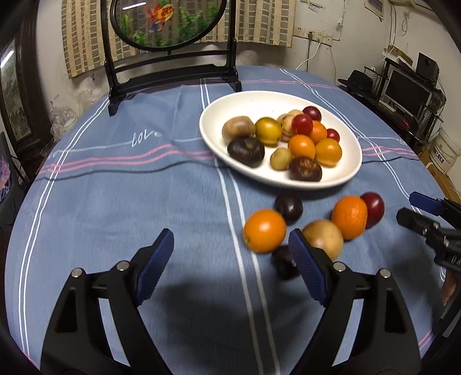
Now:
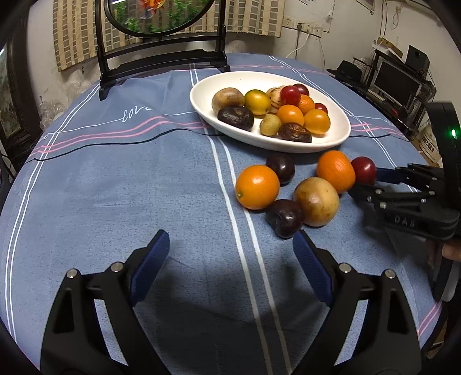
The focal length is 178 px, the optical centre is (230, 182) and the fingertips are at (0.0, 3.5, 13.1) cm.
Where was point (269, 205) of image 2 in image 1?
[274, 249]
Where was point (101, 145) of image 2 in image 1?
[110, 172]
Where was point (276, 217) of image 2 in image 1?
[281, 262]
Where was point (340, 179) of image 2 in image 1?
[349, 227]
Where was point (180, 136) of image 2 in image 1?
[190, 170]
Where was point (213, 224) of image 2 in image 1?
[221, 265]
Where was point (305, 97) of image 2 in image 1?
[317, 125]
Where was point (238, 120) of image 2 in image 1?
[249, 154]
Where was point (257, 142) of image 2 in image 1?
[267, 181]
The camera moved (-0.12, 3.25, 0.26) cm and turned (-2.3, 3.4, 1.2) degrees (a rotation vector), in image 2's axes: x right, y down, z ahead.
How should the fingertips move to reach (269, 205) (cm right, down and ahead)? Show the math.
In image 1: (274, 249)
Lens distortion: too large to triangulate
Estimated depth ≈ 14.2 cm
Right of the camera = (x − centre x) × depth ÷ focal length = (269 − 230) × 14.2 ÷ 178 = 3.1 cm
Down from the camera = (y − centre y) × depth ÷ focal length = (205 − 182) × 14.2 ÷ 178 = 1.8 cm
From the fingertips = (right, down, depth) − fingertips = (3.1, 1.8, 14.2) − (0.0, 3.5, 13.1) = (3.1, -1.7, 1.1) cm
If I closed now, would that point be between the fingertips? maybe
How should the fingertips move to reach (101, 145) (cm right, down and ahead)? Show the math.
In image 1: (110, 172)
Lens distortion: too large to triangulate
Estimated depth ≈ 19.6 cm
Right of the camera ≈ -18.0 cm
Down from the camera ≈ -5.2 cm
From the fingertips = (right, down, depth) − fingertips = (-18.0, -5.2, 19.6) − (0.0, 3.5, 13.1) = (-18.0, -8.7, 6.5) cm
If I closed now, would that point be between the fingertips? no
